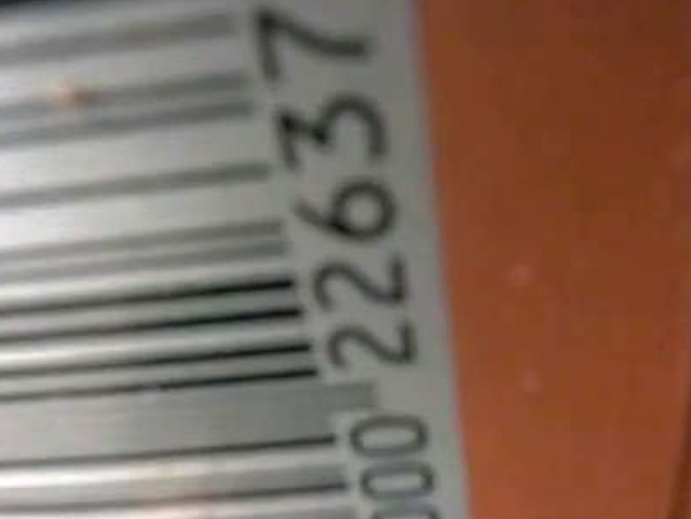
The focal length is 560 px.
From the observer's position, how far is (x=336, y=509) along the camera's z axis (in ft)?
0.22

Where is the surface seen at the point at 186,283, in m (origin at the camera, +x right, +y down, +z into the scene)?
(-0.015, 0.002, 0.056)

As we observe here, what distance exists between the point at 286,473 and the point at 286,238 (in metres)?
0.03

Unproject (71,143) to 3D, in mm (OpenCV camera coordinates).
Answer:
(-24, -10, 51)

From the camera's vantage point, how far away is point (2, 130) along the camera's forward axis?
0.05 meters

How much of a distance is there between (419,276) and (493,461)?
0.97 inches

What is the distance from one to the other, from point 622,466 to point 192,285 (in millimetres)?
51

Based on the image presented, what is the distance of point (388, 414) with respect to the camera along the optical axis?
0.06 m

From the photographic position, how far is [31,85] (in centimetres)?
4.9

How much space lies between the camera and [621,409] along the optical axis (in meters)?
0.06

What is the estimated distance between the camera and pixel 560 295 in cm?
5.4

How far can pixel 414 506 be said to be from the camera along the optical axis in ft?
0.21

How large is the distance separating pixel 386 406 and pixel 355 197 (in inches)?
0.92

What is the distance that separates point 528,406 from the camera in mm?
59

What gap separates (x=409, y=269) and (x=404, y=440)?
0.02 metres

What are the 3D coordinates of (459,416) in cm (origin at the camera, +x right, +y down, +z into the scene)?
(1.2, 1.7, 6.0)

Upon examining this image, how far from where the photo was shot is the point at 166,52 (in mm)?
47
